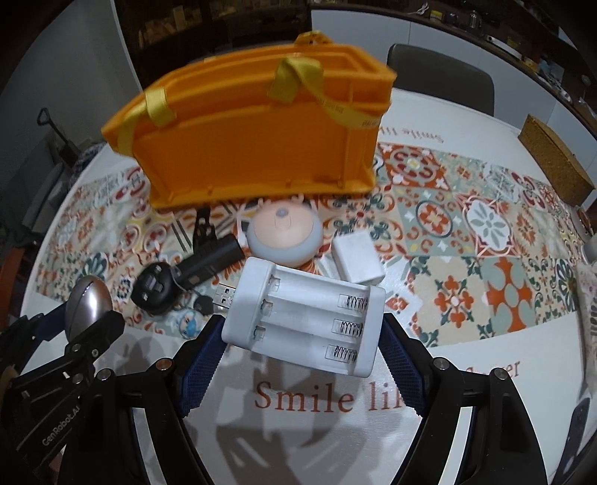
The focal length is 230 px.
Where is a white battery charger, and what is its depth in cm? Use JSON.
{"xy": [284, 313], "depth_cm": 10.8}
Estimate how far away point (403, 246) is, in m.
0.222
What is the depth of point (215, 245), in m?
0.202
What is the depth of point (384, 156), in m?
0.294
